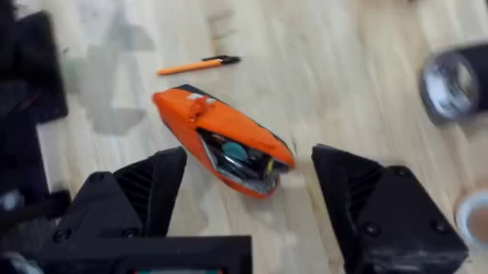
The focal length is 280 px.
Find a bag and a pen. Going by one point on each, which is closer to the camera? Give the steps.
Bag: pixel (206, 125), depth ≈ 36.5 cm
Pen: pixel (194, 66), depth ≈ 46.3 cm
Compare the depths: 36.5 < 46.3
Answer: bag
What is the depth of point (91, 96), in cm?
50.1
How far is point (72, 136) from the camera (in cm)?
50.4
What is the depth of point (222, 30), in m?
0.466
